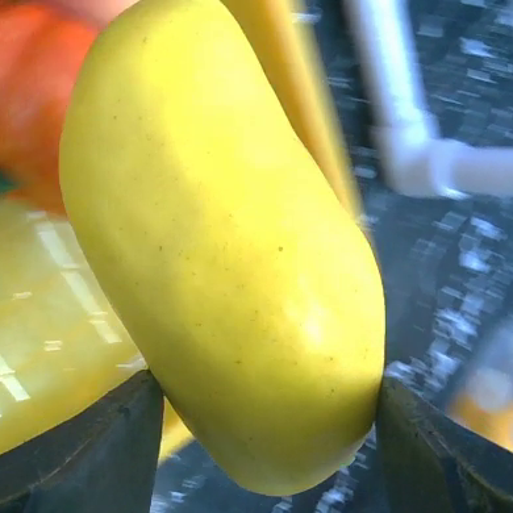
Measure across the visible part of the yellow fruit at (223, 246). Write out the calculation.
True span ~ 10.6 cm
Endpoints: (98, 38), (350, 456)
Apparent span = sqrt((350 - 98)**2 + (456 - 38)**2) = 488 px
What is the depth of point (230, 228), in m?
0.109
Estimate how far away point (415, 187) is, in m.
0.345
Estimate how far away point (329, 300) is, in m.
0.116
